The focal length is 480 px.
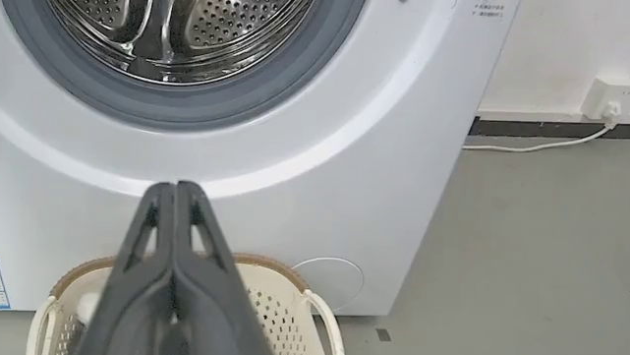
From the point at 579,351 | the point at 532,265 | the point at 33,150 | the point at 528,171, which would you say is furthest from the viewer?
the point at 528,171

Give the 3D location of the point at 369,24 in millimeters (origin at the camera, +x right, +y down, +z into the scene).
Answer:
(47, -143, 475)

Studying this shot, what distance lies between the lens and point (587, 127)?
1303mm

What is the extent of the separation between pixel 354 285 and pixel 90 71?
0.429 m

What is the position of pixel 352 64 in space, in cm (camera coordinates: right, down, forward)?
(3.3, -11.1, 49.5)

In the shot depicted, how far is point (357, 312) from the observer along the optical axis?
27.83 inches

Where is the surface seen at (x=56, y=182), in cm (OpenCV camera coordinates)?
(-27.7, 0.7, 47.2)

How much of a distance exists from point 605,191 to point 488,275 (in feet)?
1.420

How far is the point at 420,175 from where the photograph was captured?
0.571 metres

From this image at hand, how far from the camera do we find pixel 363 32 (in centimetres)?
47.9

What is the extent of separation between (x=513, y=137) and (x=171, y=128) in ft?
3.242

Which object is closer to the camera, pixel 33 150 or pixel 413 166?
pixel 33 150

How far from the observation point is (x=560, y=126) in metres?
1.285

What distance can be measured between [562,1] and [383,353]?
825mm

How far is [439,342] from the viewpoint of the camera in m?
0.744

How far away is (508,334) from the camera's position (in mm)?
782

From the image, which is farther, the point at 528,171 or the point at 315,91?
the point at 528,171

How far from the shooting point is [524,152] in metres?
1.235

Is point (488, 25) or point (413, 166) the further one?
point (413, 166)

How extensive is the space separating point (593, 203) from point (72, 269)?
1.012 metres

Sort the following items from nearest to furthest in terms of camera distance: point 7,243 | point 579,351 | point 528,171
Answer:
point 7,243 < point 579,351 < point 528,171

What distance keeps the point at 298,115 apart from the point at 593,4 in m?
0.891

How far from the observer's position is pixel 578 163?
4.043 feet
